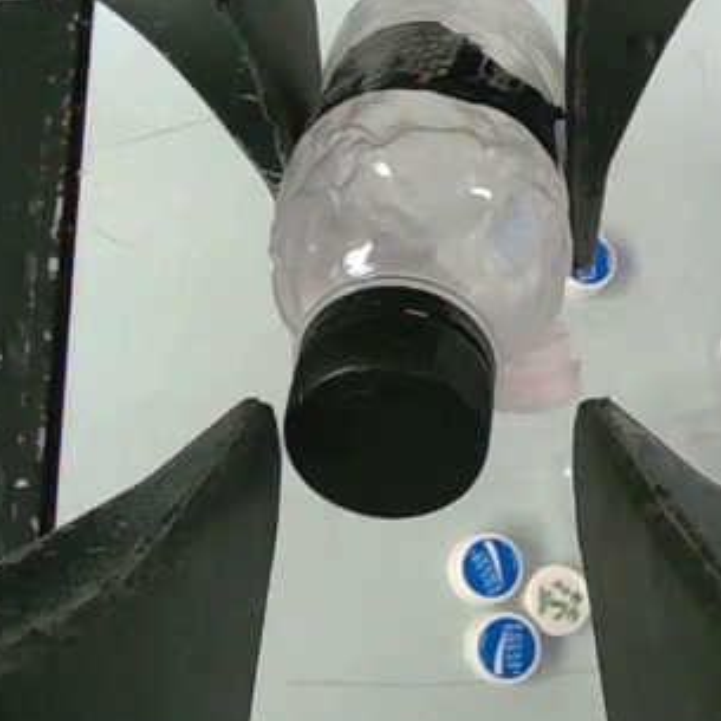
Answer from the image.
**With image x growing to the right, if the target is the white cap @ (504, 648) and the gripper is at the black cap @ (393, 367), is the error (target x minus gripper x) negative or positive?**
positive

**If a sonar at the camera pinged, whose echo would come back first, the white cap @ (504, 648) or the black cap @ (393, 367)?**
the black cap

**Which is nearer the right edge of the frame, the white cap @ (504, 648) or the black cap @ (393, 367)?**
the white cap

